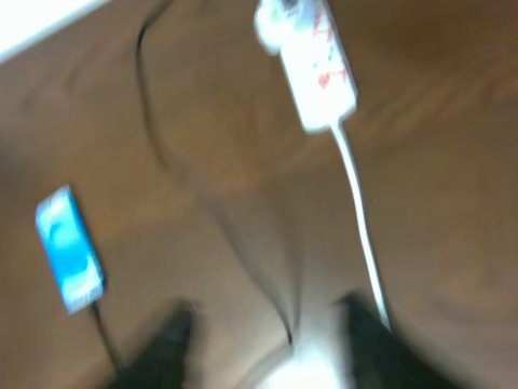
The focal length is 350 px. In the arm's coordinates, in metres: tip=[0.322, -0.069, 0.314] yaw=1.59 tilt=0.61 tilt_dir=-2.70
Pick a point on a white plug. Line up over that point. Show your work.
White plug: pixel (294, 22)
Spot straight below the gripper: (335, 255)
Offset right in the image ~ -0.034 m
Offset up in the image ~ 0.256 m
Image right, in the arm's axes = (cos(yaw), sin(yaw)) = (cos(1.59), sin(1.59)) = (-0.019, 1.000)
Image up, in the arm's axes = (-sin(yaw), cos(yaw)) = (-1.000, -0.019)
Move = offset right * image right + offset up * image up = -0.034 * (-0.019, 1.000) + 0.256 * (-1.000, -0.019) = (-0.255, -0.039) m
New position = tip + move = (0.322, -0.069) + (-0.255, -0.039) = (0.067, -0.108) m
Distance to move = sqrt((-0.255)**2 + (-0.039)**2) = 0.258 m
Lined up already (within 0.02 m)? 0.258 >= 0.02, so no
